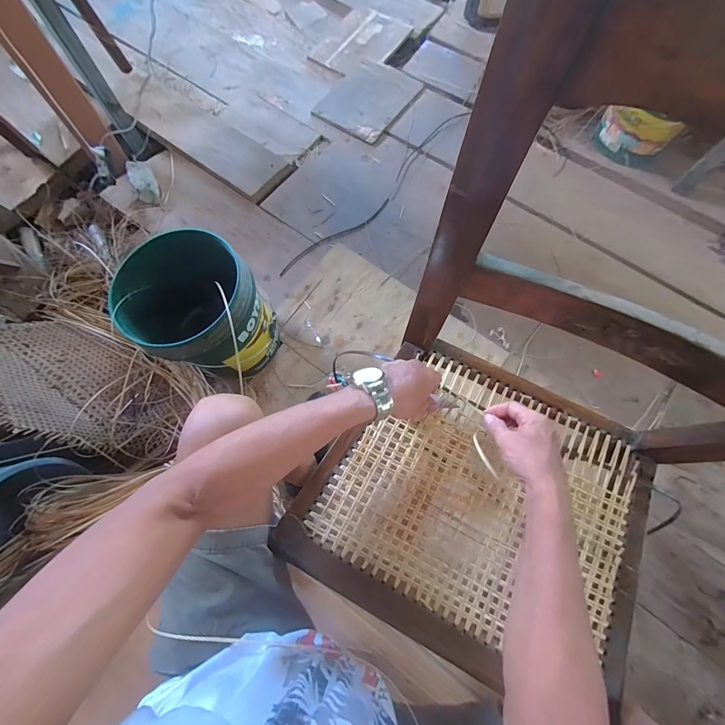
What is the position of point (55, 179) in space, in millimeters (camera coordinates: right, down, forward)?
(-1121, -668, 1190)

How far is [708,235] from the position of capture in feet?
3.652

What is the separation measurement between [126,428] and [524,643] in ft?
2.918

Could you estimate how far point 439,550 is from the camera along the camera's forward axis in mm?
452

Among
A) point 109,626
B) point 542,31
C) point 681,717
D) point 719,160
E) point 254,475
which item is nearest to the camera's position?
point 542,31

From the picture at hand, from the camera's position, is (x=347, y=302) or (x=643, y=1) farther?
(x=347, y=302)

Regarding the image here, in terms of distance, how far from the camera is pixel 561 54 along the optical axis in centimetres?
18.1

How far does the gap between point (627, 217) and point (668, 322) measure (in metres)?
1.130

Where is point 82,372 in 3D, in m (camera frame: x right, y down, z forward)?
(-0.712, 0.026, 0.830)

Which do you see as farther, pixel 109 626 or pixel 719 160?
pixel 719 160

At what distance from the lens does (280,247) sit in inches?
43.76

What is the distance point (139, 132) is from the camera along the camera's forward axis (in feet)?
4.034

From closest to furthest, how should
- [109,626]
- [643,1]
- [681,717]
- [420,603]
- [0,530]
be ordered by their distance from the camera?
[643,1], [109,626], [420,603], [0,530], [681,717]

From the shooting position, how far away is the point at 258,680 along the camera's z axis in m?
0.324

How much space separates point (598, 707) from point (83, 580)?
1.400 feet

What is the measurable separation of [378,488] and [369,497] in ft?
0.061

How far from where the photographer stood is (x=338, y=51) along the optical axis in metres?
1.393

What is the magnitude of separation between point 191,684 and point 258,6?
2325mm

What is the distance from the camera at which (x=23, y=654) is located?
0.174 metres

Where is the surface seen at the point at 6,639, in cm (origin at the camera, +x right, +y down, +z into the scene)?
(-19.5, 15.2, 17.9)

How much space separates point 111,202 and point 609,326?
1563mm

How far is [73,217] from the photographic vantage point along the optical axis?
1175mm

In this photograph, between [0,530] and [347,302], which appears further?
[347,302]
